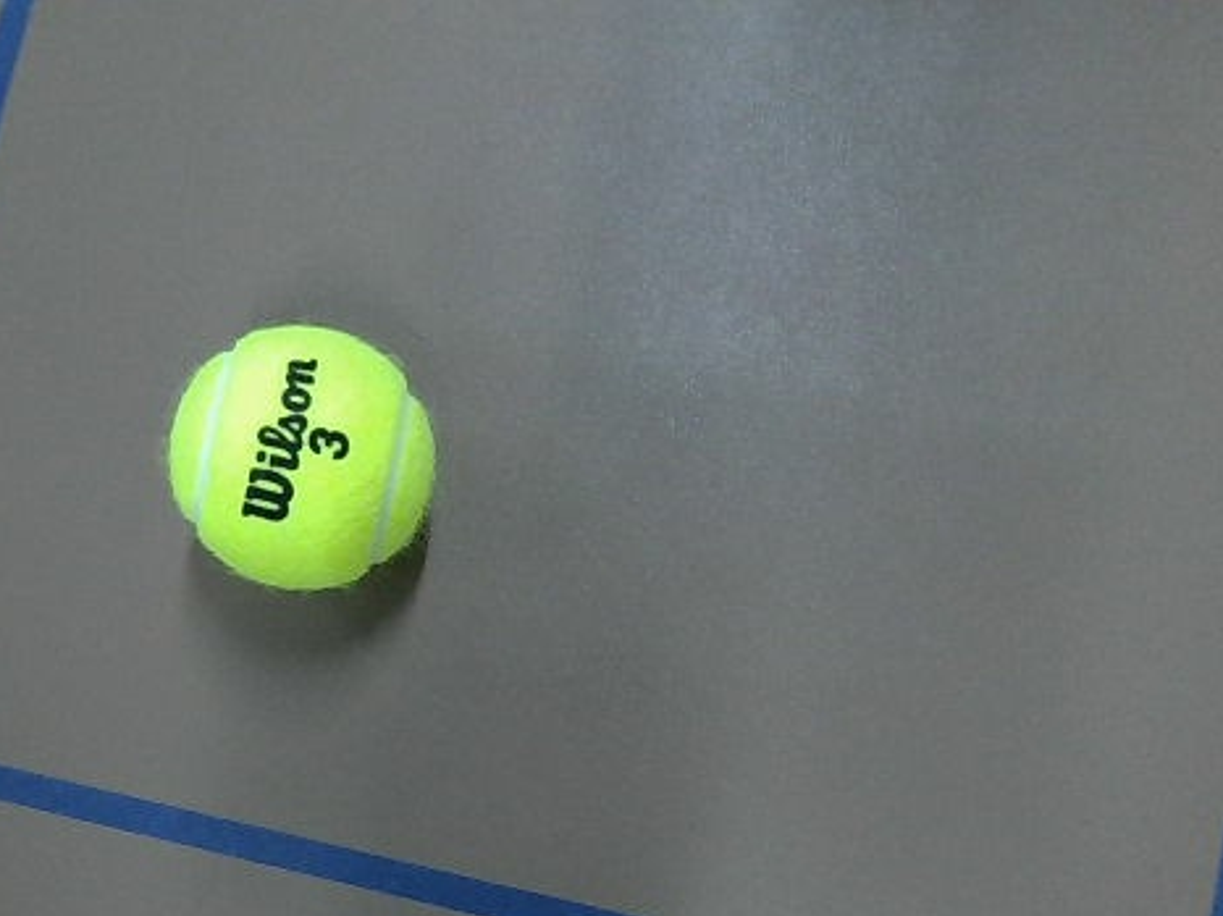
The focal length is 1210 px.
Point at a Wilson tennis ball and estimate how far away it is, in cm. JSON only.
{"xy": [297, 444], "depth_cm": 29.3}
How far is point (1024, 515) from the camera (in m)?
0.337
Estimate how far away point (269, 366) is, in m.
0.297
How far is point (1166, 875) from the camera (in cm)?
32.5
